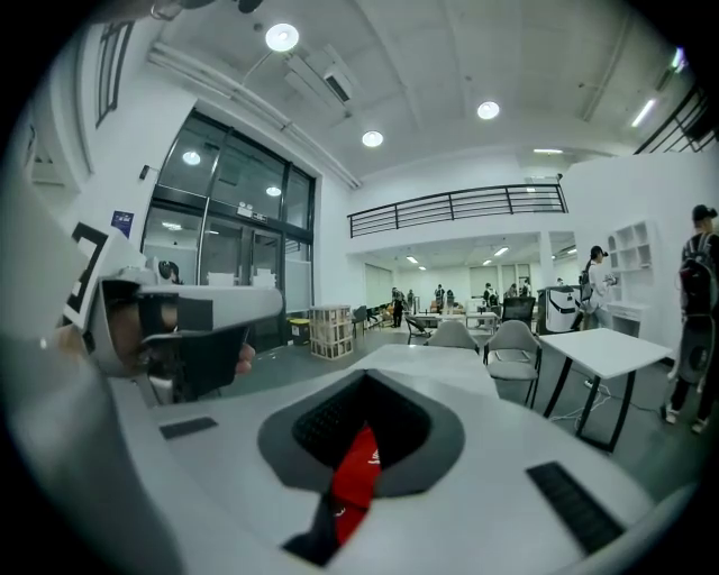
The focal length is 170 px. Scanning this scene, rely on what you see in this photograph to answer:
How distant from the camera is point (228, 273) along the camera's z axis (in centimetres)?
249.9

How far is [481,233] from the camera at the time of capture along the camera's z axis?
11.183ft

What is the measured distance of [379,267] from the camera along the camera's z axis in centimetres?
634.7

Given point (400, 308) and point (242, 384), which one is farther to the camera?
point (400, 308)

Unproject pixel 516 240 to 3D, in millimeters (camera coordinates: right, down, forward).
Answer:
(3709, -1132, 3296)

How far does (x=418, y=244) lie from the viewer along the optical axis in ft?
13.827

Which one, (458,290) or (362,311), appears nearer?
(362,311)

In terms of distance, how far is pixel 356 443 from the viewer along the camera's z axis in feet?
0.889

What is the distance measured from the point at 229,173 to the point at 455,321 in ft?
14.479

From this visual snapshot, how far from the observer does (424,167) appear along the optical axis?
4082 millimetres

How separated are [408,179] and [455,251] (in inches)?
96.91

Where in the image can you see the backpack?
(698,276)

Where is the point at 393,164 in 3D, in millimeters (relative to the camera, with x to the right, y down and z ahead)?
(836, -3632, 4371)

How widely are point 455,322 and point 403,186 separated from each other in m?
4.260

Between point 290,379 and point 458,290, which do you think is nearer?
point 290,379

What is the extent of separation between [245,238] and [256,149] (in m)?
2.155

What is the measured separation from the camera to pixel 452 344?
4.654 feet

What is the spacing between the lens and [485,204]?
3387mm
